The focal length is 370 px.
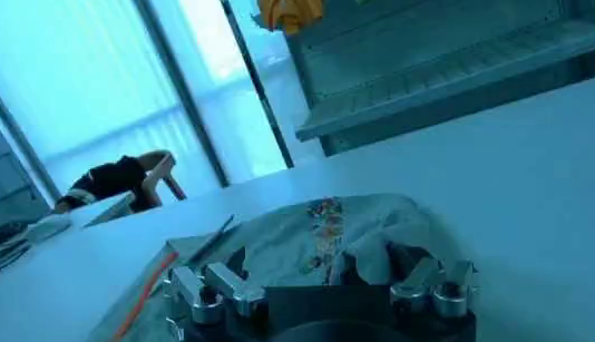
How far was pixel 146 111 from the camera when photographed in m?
2.077

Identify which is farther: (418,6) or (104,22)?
(104,22)

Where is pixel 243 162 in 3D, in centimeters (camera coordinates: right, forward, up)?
(-29.5, 204.0, 4.8)

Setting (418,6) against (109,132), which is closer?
(418,6)

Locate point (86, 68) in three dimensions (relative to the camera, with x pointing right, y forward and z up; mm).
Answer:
(-1163, 2064, 564)

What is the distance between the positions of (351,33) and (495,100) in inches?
23.88

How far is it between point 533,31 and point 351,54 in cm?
63.2

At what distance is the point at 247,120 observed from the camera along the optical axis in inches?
76.29

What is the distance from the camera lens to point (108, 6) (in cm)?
190.0

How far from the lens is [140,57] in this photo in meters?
1.962

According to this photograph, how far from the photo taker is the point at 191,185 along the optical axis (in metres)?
2.187

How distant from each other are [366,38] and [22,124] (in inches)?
84.41

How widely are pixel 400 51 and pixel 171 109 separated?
49.42 inches

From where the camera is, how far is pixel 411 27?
1.377 meters

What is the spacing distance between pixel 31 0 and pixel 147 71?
0.712m

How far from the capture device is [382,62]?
1.447 m

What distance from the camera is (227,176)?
2.102m

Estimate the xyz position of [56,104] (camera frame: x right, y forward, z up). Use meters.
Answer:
(-1.412, 2.191, 0.391)

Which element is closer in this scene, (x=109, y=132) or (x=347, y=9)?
(x=347, y=9)

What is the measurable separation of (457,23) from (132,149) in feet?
5.967

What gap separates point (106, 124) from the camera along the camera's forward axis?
2.162m
